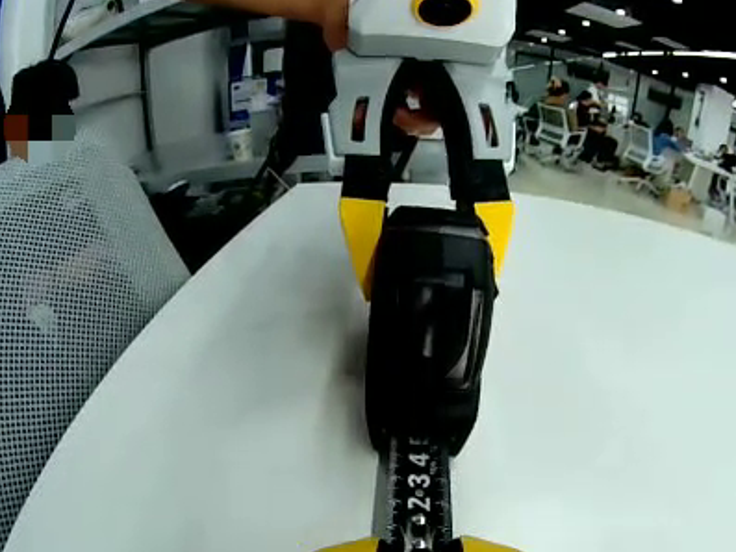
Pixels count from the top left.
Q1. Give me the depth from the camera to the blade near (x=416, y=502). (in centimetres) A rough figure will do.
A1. I'd say 12 centimetres.

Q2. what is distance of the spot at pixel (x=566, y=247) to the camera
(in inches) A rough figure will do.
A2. The camera is 14 inches from the spot at pixel (x=566, y=247).

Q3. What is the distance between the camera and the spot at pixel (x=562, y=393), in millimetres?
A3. Approximately 181 millimetres.

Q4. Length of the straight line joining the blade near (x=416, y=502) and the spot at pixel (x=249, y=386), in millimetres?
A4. About 111 millimetres.

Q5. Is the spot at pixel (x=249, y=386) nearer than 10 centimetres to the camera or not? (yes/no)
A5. No.

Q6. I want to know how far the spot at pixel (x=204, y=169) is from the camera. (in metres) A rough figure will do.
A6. That's 1.09 metres.

